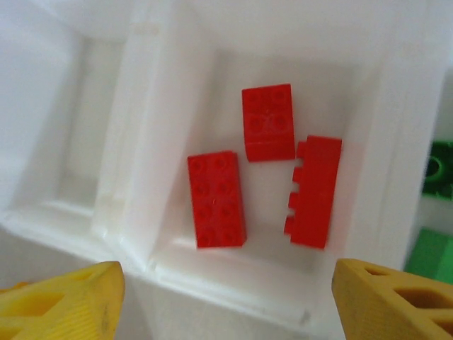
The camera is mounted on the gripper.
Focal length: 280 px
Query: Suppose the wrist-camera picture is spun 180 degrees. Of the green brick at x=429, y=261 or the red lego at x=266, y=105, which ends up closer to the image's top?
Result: the green brick
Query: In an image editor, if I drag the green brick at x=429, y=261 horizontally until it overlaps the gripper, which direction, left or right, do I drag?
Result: left
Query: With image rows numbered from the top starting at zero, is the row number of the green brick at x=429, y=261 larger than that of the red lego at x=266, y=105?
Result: yes
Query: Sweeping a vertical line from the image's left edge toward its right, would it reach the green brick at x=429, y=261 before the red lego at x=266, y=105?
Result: no
